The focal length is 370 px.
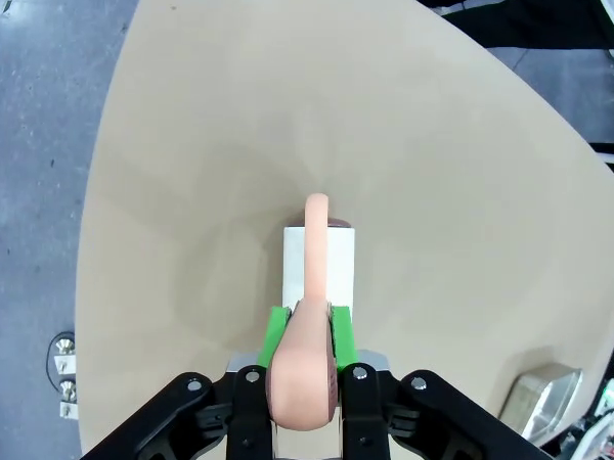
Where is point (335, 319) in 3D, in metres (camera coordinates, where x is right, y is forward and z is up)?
(0.011, 0.138, -0.034)

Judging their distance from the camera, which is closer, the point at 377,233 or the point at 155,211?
the point at 155,211

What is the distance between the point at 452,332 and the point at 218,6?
354 millimetres

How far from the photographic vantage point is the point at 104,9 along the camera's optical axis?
80.0 centimetres

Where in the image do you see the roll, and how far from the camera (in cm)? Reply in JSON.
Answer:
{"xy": [319, 266], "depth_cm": 15.8}

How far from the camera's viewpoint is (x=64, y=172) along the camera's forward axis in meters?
0.842

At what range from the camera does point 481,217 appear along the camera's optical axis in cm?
34.1

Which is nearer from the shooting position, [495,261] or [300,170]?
[300,170]

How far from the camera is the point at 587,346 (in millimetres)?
602

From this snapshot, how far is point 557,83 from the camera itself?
5.719 feet

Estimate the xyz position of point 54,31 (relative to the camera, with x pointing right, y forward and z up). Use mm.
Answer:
(-691, 749, 548)

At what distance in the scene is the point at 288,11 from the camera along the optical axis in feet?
0.735

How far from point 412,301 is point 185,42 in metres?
0.270

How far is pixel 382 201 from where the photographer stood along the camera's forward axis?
11.11 inches

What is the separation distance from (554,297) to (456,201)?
292mm

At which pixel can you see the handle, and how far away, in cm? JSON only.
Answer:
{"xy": [305, 358], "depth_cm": 10.8}

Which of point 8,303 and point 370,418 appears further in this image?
point 8,303

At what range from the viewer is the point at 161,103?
202 mm

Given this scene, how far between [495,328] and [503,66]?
0.295 meters
